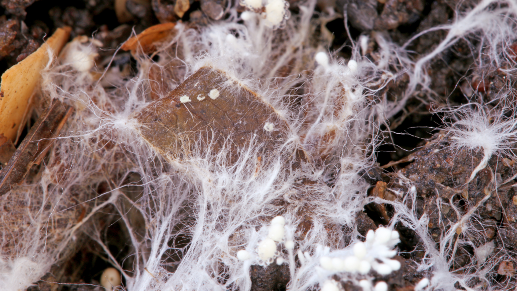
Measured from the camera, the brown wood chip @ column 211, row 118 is thirty-nine millimetres away.
